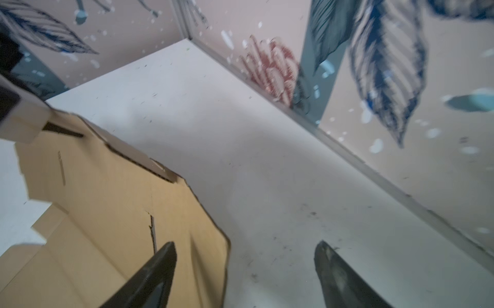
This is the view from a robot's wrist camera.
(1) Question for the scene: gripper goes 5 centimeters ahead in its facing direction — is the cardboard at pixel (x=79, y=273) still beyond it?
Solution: Yes
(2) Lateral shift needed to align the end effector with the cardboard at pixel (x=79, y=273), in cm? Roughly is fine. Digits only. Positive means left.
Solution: 25
